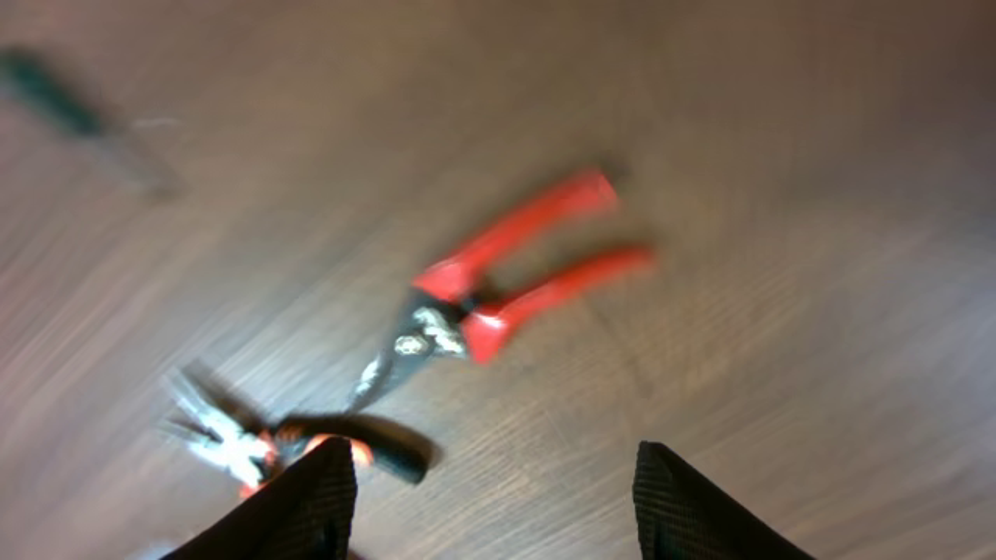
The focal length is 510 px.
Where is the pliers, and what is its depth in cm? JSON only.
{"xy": [455, 325], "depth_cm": 25.4}
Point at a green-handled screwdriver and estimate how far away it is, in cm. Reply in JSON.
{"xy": [33, 84], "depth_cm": 30.4}
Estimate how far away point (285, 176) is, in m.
0.273
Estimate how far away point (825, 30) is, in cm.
21.3
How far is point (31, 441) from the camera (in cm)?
32.5
